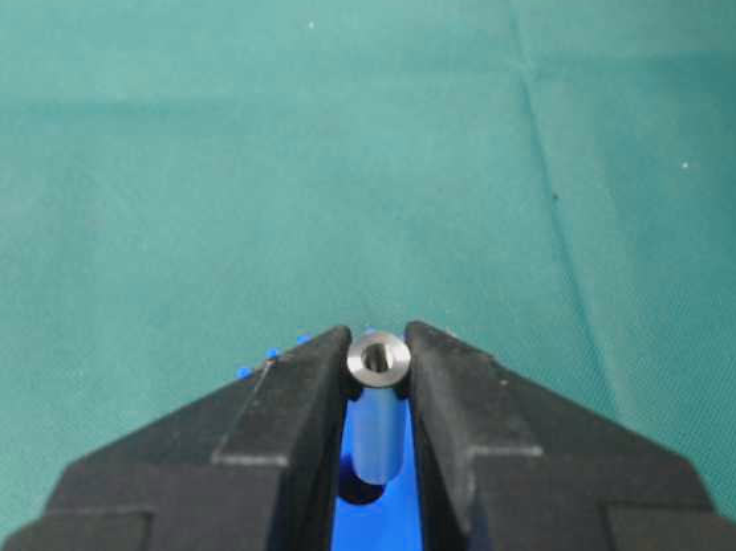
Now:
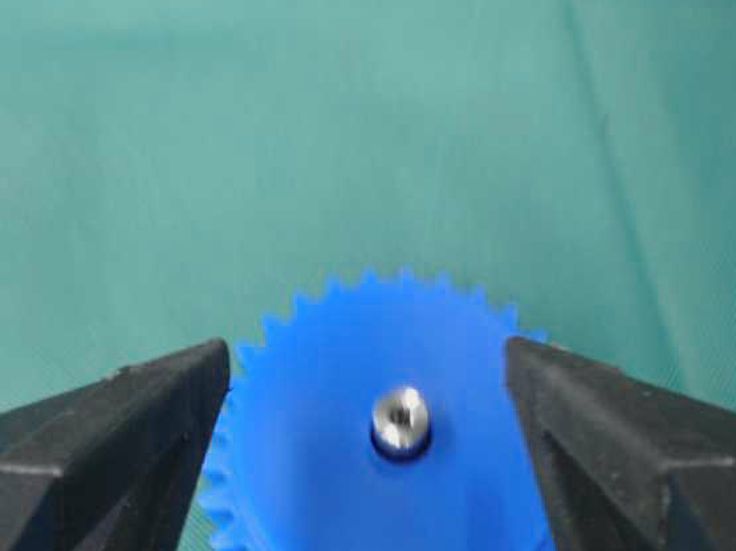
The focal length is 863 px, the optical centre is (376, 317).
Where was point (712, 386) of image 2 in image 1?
[647, 431]
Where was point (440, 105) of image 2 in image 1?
[408, 174]
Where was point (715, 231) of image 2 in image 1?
[652, 293]
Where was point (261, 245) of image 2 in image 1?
[241, 294]
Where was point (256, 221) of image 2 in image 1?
[237, 273]
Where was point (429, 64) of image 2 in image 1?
[398, 138]
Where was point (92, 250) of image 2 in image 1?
[84, 295]
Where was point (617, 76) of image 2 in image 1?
[567, 154]
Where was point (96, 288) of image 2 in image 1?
[86, 329]
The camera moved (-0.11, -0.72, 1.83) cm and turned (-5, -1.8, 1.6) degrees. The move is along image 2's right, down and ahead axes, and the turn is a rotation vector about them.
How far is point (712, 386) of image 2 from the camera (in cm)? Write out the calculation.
Same point in image 1: (647, 431)
Lens distortion: small
With the camera's turn undone = (647, 431) rotated by (5, 1.8, -1.6) degrees = (677, 348)
Shift in y = 348 - 386 = -38 px
Pixels from centre = 348 - 317 = 31 px
Depth = (focal length * move down - pixels from centre * move ahead) / shift = (863 * (-0.72) - 31 * 1.83) / (-38) = (-621.36 - 56.73) / (-38) = -678.09 / (-38) = 17.8 cm
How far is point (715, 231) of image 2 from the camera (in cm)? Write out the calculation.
Same point in image 1: (652, 293)
Lens distortion: small
With the camera's turn undone = (652, 293) rotated by (5, 1.8, -1.6) degrees = (682, 208)
Shift in x = 682 - 715 = -33 px
Pixels from centre = 682 - 376 = 306 px
Depth = (focal length * move right - pixels from centre * move ahead) / shift = (863 * (-0.11) - 306 * 1.83) / (-33) = (-94.93 - 559.98) / (-33) = -654.91 / (-33) = 19.8 cm
